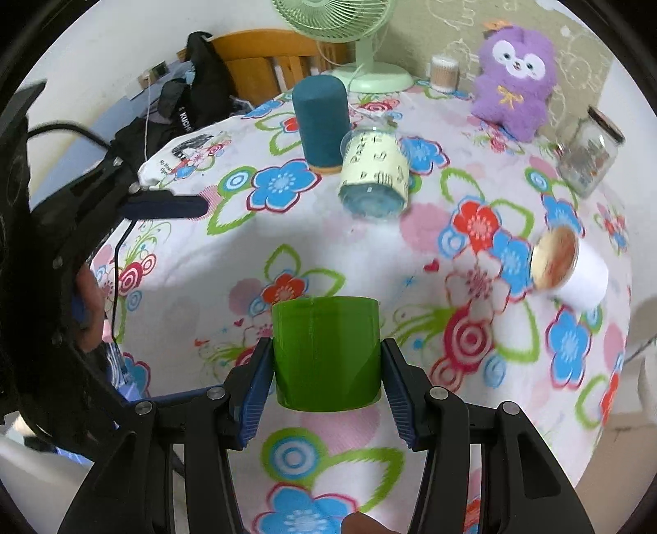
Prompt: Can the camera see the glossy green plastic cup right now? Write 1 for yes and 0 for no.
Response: 1

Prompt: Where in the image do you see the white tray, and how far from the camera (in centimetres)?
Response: I can't tell, because I don't see any white tray.

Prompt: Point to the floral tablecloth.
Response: column 287, row 246

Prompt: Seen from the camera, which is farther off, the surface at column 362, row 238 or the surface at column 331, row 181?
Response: Between the surface at column 362, row 238 and the surface at column 331, row 181, the greater distance from the camera belongs to the surface at column 331, row 181.

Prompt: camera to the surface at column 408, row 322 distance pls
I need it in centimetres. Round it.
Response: The distance from the camera to the surface at column 408, row 322 is 20cm.

